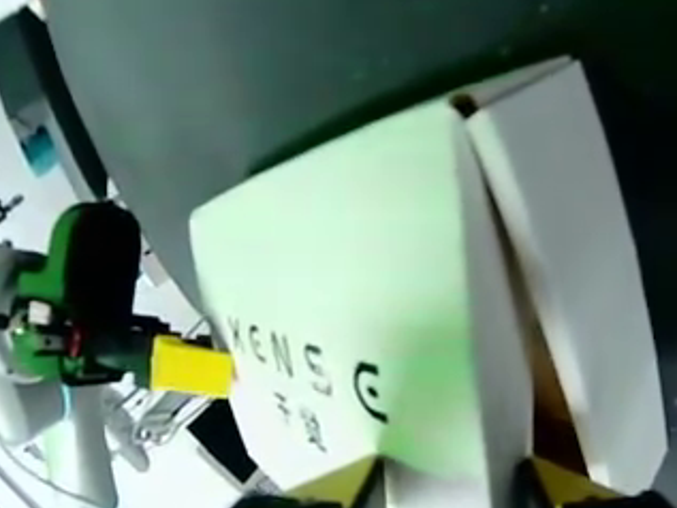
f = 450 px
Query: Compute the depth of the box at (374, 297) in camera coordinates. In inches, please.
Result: Maybe 4.0in.
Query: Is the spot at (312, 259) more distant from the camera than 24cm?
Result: No.
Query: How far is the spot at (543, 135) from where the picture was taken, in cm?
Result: Roughly 7.5cm from the viewpoint.
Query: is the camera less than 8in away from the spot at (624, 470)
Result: Yes.
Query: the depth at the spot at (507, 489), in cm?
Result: It's roughly 8.7cm from the lens.
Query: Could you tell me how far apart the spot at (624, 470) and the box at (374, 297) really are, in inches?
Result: roughly 3.4in
